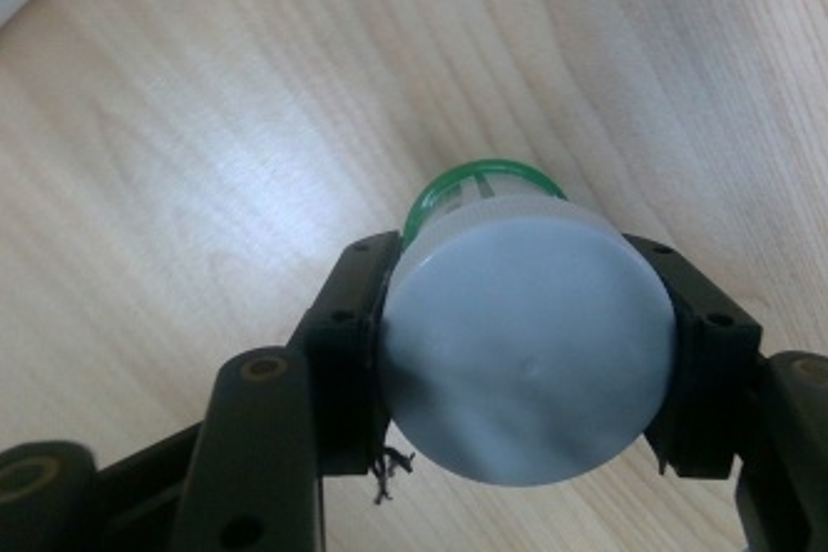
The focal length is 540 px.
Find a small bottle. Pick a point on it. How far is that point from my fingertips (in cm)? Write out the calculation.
Where the fingertips would meet: at (494, 284), depth ≈ 11.2 cm
Small bottle: at (528, 346), depth ≈ 7.5 cm
Forward = object depth - fingertip depth = 7.5 - 11.2 = -3.7 cm
Right of the fingertips ≈ 0.2 cm
Down from the fingertips ≈ 0.6 cm
Straight-line distance = sqrt(forward^2 + right^2 + down^2) = sqrt((-3.7)^2 + 0.2^2 + 0.6^2) = 3.8 cm
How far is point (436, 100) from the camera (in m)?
0.145
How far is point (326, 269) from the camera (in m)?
0.158
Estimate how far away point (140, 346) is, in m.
0.161
